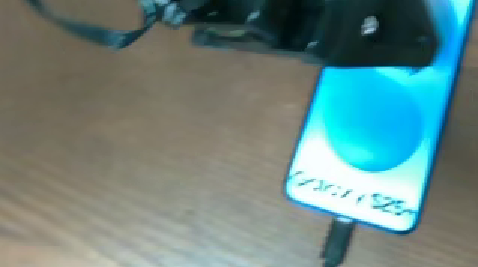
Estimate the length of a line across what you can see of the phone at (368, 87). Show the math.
Actual size ≈ 7.3 cm
Endpoints: (321, 74), (448, 109)
Size in the image = √((448 - 321)² + (109 - 74)²) = 132 px
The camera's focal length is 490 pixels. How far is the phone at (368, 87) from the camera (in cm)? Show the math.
Depth = focal length × actual size / size in the image = 490 × 7.3 / 132 = 27.1 cm
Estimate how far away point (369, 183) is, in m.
0.264
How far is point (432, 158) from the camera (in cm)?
26.3
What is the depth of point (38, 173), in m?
0.305
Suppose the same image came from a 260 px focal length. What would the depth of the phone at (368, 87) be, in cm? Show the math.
Depth = focal length × actual size / size in the image = 260 × 7.3 / 132 = 14.4 cm
